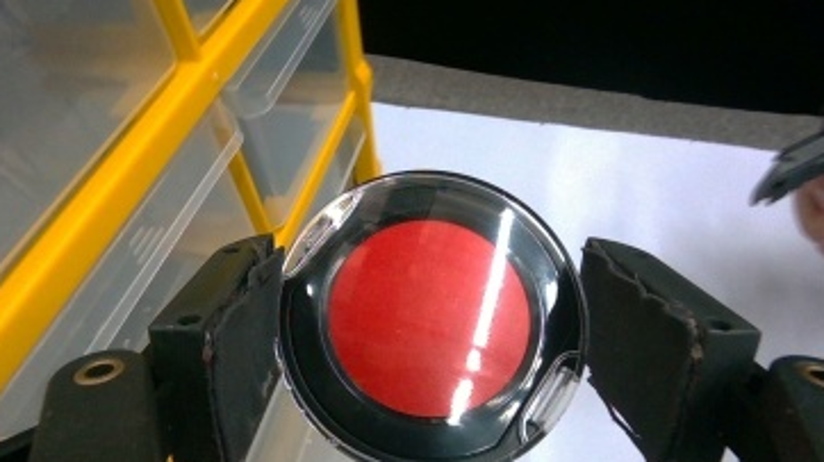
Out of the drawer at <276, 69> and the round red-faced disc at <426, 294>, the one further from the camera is the drawer.
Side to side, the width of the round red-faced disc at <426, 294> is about 34 mm.
